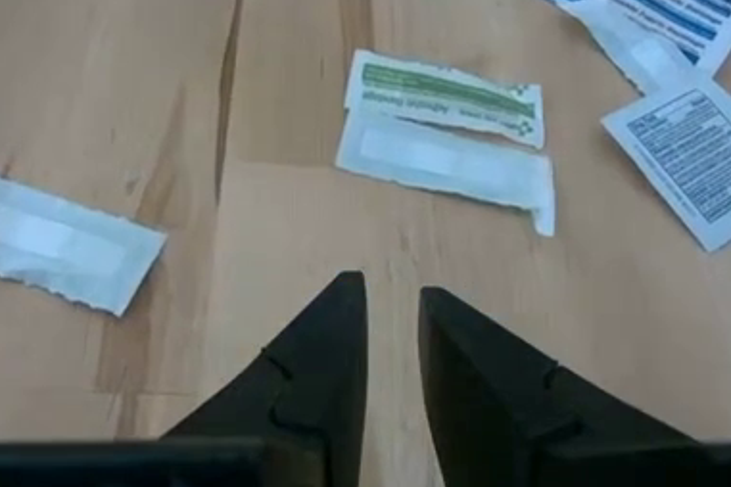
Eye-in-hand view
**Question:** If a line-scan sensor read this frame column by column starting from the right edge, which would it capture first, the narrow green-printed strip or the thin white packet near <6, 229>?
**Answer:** The narrow green-printed strip.

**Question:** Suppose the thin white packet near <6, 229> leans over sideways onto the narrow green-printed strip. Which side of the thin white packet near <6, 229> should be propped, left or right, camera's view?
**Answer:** Right.

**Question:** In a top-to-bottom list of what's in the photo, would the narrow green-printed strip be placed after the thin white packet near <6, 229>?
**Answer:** No.

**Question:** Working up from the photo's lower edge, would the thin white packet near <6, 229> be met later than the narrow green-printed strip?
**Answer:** No.

